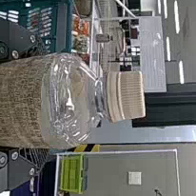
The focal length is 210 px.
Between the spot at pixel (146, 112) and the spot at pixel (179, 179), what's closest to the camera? the spot at pixel (146, 112)
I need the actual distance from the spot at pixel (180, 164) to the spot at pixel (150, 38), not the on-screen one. 131 cm
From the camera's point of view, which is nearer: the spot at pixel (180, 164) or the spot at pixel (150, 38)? the spot at pixel (150, 38)
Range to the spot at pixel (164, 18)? 839 cm
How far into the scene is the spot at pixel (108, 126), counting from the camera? 229 cm
